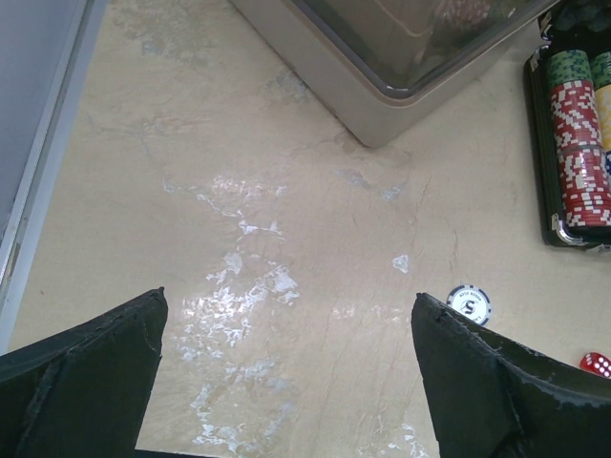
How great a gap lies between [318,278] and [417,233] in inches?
4.10

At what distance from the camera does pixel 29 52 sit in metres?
0.433

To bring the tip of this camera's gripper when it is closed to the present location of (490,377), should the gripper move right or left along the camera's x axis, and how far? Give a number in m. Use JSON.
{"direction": "right", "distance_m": 0.044}

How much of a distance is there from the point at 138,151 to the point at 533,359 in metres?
0.398

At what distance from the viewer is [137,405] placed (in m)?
0.120

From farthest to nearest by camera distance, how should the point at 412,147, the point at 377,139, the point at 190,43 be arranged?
1. the point at 190,43
2. the point at 412,147
3. the point at 377,139

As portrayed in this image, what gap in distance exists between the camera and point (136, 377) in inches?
4.71

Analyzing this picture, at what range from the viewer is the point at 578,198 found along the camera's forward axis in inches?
14.06

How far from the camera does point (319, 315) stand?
0.366 metres

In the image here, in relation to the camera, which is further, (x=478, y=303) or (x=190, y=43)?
(x=190, y=43)

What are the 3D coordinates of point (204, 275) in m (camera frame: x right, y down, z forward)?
(-0.091, 0.042, 0.374)

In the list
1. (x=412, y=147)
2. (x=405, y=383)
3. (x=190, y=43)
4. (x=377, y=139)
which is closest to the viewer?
(x=405, y=383)

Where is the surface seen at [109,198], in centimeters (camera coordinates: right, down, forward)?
(-18.6, -2.8, 39.1)

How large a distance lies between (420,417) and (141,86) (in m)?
0.415

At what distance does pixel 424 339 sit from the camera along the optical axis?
0.428 ft

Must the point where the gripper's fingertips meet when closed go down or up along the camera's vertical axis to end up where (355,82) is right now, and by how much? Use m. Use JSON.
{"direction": "up", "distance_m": 0.137}

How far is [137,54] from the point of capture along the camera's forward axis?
434 millimetres

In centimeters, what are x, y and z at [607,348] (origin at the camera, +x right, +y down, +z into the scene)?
(27.4, 10.9, 36.3)

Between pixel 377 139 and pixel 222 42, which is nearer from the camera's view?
pixel 377 139

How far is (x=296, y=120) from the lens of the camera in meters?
0.417

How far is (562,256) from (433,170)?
0.482ft

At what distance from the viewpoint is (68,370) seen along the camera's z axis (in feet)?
0.278

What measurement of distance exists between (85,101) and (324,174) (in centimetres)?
25.4

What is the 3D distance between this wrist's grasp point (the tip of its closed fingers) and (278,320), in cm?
22.4

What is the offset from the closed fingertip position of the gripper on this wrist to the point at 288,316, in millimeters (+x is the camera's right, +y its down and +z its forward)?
(-9, 52, 217)

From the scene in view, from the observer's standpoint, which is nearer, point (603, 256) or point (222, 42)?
point (603, 256)

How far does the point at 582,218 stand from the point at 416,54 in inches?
8.29
